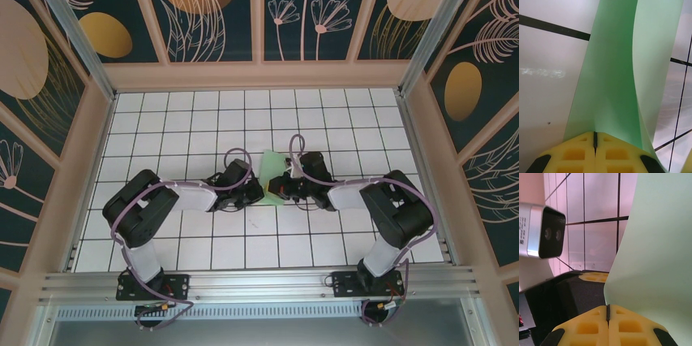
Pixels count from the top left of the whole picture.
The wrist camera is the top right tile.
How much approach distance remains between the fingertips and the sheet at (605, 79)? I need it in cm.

About 1.6 centimetres.

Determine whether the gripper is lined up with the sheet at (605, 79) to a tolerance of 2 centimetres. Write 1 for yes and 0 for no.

0

